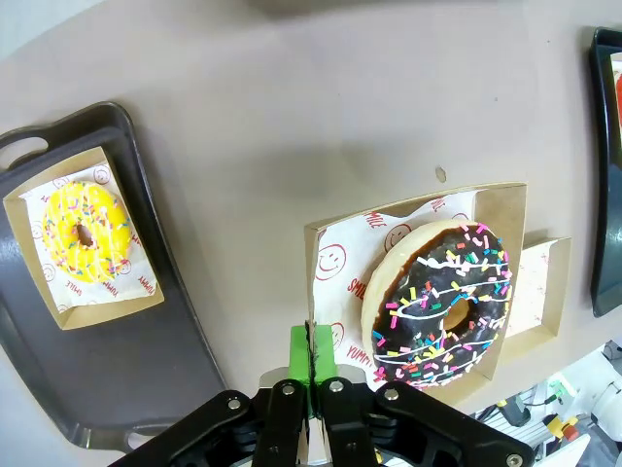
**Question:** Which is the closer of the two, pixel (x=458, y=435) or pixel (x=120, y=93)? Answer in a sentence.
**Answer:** In this photo, of pixel (x=458, y=435) and pixel (x=120, y=93), the one closer to the camera is pixel (x=458, y=435).

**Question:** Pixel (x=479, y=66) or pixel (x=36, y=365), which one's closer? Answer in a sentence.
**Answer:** Of pixel (x=36, y=365) and pixel (x=479, y=66), the camera is closer to pixel (x=479, y=66).

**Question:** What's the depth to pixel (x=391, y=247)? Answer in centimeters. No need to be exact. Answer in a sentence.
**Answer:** In this image, the depth of pixel (x=391, y=247) is roughly 17cm.

